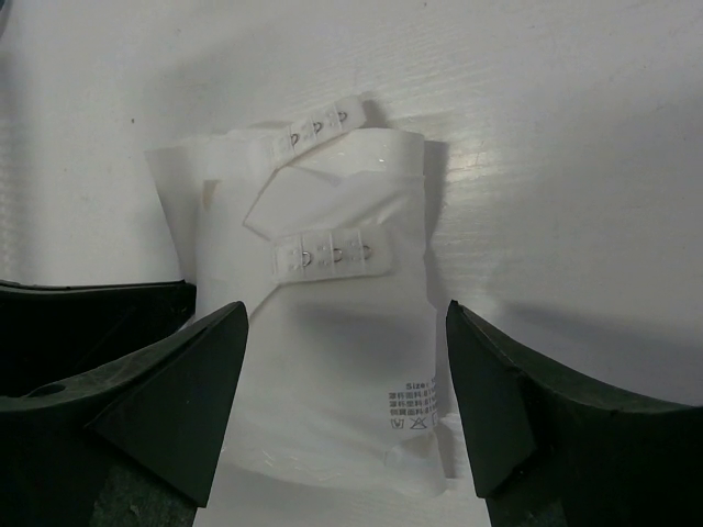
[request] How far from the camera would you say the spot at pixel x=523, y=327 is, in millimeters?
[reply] 165 millimeters
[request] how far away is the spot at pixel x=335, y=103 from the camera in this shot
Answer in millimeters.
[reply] 187 millimeters
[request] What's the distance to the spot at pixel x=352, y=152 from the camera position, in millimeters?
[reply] 173 millimeters
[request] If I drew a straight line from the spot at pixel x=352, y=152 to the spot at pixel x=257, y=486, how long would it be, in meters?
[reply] 0.196 meters
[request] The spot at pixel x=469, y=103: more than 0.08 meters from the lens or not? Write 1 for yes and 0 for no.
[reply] 1
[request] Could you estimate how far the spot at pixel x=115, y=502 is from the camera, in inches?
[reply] 2.9 inches
